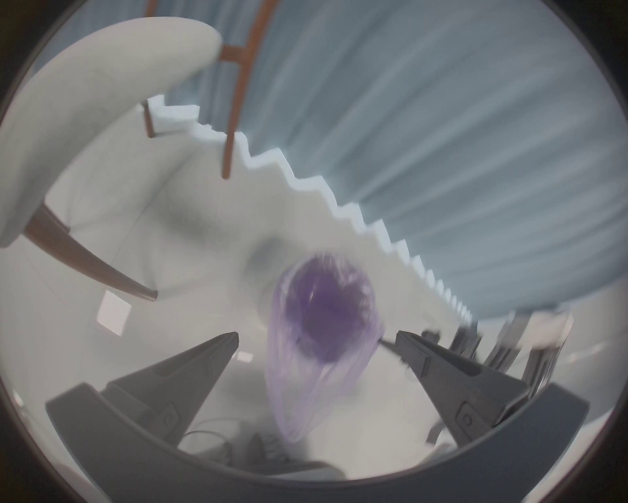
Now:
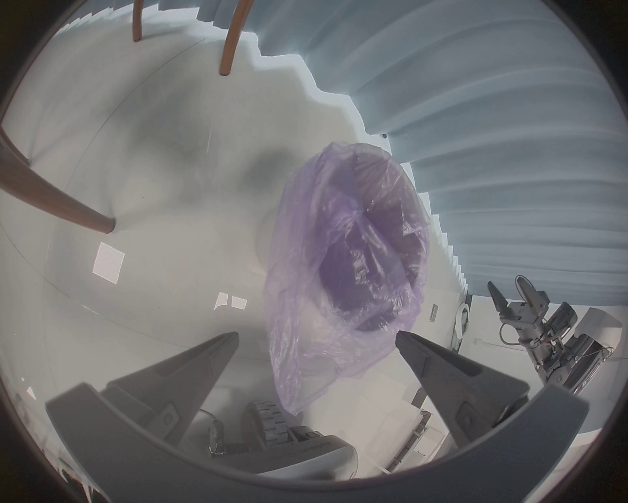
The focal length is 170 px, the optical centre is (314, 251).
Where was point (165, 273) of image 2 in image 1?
[194, 330]
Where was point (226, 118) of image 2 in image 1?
[230, 216]
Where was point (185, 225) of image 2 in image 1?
[208, 297]
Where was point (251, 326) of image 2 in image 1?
[257, 369]
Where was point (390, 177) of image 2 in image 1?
[337, 263]
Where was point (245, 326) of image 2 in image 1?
[251, 374]
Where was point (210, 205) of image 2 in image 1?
[225, 283]
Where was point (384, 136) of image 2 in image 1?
[355, 204]
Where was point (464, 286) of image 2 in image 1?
[464, 313]
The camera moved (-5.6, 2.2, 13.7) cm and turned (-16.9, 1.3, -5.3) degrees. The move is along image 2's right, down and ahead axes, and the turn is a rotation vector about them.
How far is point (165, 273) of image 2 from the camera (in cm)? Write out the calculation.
In image 1: (194, 330)
Lens distortion: too large to triangulate
Depth ≈ 23.3 cm
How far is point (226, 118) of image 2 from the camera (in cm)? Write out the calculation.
In image 1: (230, 216)
Lens distortion: too large to triangulate
Depth ≈ 27.8 cm
